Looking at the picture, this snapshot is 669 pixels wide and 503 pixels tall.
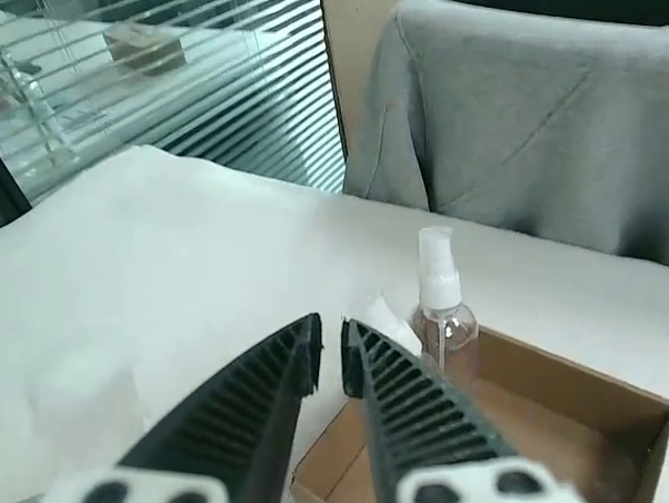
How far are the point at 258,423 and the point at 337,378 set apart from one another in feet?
1.093

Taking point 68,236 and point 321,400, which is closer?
point 321,400

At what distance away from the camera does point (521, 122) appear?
46.1 centimetres

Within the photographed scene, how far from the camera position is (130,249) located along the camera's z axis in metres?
0.593

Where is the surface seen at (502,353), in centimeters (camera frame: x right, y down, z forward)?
(12.4, 7.5, 36.5)

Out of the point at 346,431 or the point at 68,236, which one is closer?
the point at 346,431

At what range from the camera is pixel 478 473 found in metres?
0.076

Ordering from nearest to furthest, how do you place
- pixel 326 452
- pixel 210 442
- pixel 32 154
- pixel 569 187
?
pixel 210 442
pixel 326 452
pixel 569 187
pixel 32 154

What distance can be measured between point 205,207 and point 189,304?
17.3 centimetres

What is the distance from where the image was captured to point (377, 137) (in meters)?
0.560

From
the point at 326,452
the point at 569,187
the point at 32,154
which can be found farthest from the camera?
the point at 32,154

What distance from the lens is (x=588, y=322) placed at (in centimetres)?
43.1

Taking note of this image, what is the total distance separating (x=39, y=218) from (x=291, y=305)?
403 mm

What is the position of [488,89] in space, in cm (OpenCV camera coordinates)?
(14.2, -14.9, 46.2)

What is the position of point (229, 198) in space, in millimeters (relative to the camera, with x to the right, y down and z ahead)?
(-136, -68, 654)

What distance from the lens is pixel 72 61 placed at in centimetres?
81.4

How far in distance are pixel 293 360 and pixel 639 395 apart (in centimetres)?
29.4

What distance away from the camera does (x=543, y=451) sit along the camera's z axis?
0.344 metres

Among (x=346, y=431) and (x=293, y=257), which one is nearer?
(x=346, y=431)

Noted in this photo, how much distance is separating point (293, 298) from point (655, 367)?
0.315 m

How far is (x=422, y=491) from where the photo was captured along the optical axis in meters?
0.074

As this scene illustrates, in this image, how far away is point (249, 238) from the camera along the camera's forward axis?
583mm

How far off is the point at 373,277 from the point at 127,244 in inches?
11.95
